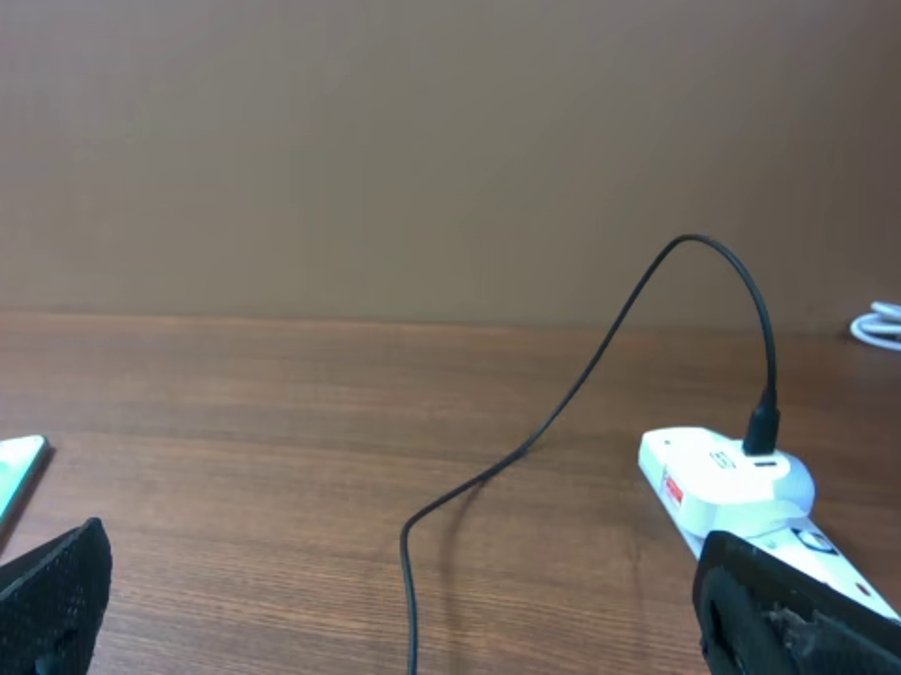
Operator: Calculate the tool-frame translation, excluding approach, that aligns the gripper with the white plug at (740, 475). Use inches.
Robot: right by 6.7 inches, down by 4.8 inches
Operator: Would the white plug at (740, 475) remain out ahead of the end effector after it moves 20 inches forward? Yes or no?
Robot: no
